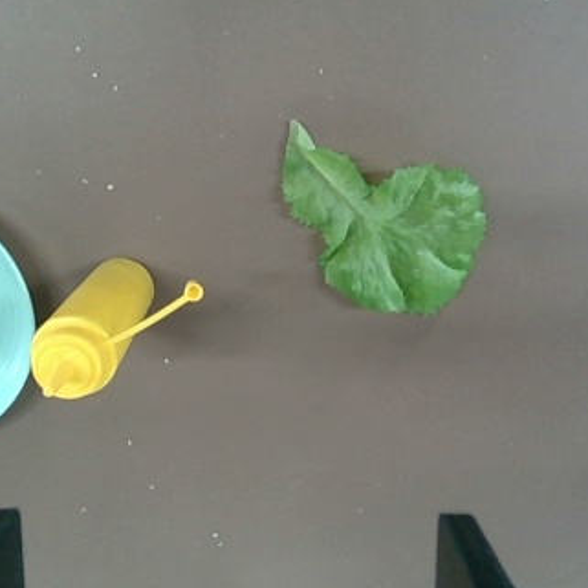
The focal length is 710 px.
Quick one: tapping the yellow squeeze bottle seen at (81, 343) to move it farther from the leaf. left or right side, as seen in the image? right
To slide the leaf horizontally in the image until it touches the yellow squeeze bottle seen at (81, 343), which way does the leaf move, right or left? left
Taking image rows numbered from the top, is the row of the leaf minus the row of the yellow squeeze bottle seen at (81, 343) negative or positive? negative
